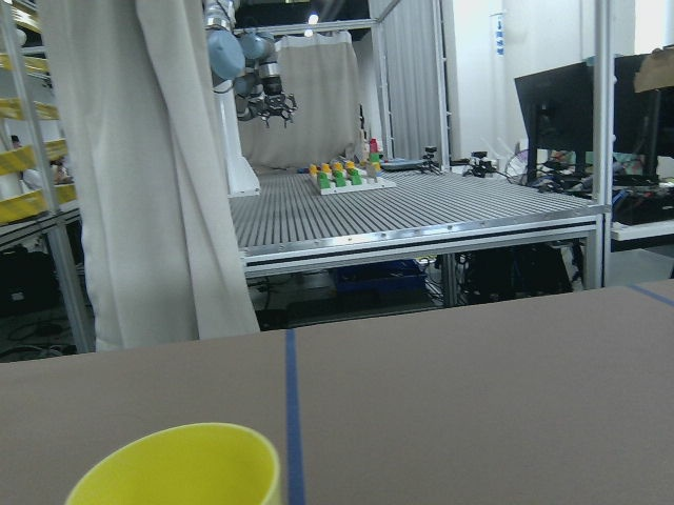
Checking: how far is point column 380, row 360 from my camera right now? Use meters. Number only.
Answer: 0.453
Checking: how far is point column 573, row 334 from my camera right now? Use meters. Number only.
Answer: 0.467
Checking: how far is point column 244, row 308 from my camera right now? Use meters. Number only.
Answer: 0.941
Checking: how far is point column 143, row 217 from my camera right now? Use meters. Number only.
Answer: 0.891
